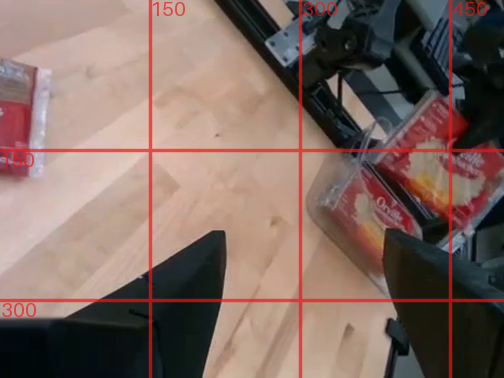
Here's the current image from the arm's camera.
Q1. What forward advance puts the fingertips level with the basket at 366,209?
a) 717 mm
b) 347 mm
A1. b)

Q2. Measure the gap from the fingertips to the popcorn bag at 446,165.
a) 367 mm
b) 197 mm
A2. a)

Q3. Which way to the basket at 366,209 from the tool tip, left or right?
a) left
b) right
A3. b)

